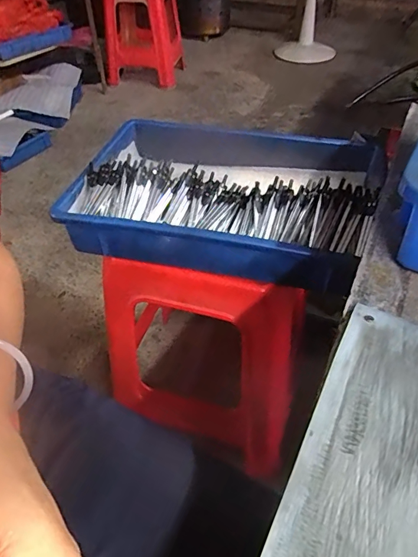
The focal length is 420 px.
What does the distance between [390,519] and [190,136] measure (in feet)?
2.095

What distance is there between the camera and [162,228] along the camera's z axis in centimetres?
51.1

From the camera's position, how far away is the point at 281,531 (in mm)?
190

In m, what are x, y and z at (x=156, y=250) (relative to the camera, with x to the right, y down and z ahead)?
(-0.068, -0.036, 0.547)

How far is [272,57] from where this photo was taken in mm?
2275

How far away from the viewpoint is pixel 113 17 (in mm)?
1898

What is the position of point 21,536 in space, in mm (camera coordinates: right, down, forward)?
(-68, 94, 153)

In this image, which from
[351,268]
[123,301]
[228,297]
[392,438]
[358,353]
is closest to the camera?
[392,438]

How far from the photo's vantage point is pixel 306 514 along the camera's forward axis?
0.195 meters

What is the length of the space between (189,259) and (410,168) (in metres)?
0.318

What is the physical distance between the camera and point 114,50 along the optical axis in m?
1.925

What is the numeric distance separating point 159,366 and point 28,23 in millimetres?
1593

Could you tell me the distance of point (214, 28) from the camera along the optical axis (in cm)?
224.7

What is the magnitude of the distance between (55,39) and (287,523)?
211.6cm

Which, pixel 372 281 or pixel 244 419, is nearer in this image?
pixel 372 281

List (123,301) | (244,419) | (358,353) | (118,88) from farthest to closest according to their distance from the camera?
(118,88) → (244,419) → (123,301) → (358,353)

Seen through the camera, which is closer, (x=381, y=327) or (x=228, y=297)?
(x=381, y=327)

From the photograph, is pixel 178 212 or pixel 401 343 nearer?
pixel 401 343

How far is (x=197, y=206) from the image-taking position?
0.557 m

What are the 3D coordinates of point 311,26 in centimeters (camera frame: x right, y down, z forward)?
(52.9, -130.3, 217.7)

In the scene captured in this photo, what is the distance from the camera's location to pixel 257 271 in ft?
1.732

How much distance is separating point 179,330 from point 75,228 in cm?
59.0

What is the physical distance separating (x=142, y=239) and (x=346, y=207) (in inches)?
9.94
